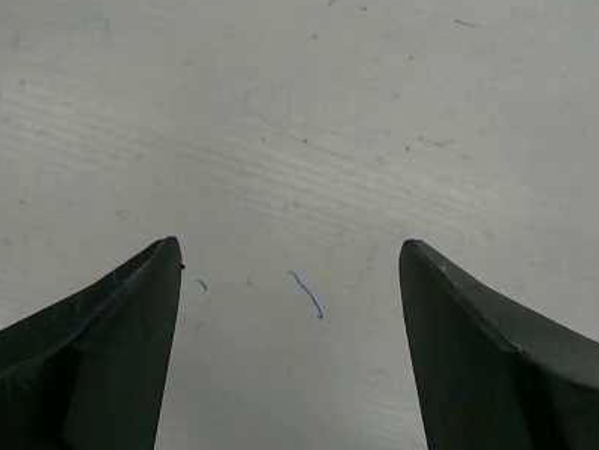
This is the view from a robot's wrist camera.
Work out how far the surface at (276, 12) is from the camera's viewpoint. Answer in metres. No need to be exact. Return JSON.
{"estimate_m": 0.26}
Using depth, how far is the surface at (595, 53) from the surface at (150, 38) in metres? No need to be exact. Return JSON.
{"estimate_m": 0.21}
Estimate the camera's range to the surface at (207, 344). Answer in metres. No need to be exact. Return JSON.
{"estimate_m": 0.25}
